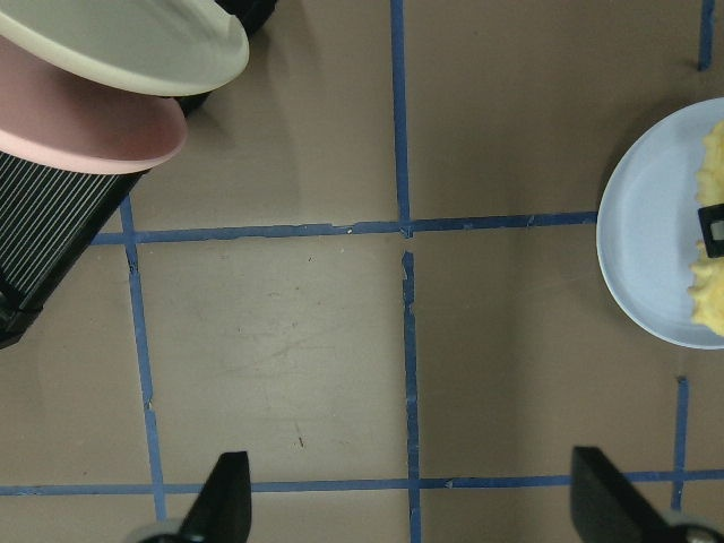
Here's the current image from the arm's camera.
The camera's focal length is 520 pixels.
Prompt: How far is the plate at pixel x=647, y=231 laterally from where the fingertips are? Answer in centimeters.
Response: Something like 22.1 centimeters to the right.

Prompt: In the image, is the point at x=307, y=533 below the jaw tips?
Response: Yes.

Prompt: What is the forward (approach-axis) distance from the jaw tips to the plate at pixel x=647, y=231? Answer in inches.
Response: Approx. 11.3 inches.

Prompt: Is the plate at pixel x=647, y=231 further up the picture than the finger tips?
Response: Yes.

